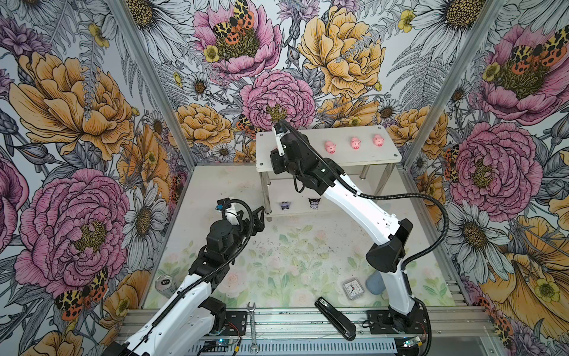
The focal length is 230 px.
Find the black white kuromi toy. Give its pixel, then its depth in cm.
(313, 203), 93.8 cm
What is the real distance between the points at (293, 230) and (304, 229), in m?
0.048
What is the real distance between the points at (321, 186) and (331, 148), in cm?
27.3
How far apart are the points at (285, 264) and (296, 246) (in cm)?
8.5
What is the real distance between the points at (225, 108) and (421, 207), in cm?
104.3
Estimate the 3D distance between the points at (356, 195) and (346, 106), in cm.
62.8
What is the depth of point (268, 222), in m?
1.000
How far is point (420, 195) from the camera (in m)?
0.500
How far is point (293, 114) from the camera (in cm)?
104.2
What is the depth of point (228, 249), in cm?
61.1
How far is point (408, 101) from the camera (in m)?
1.001
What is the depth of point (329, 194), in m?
0.539
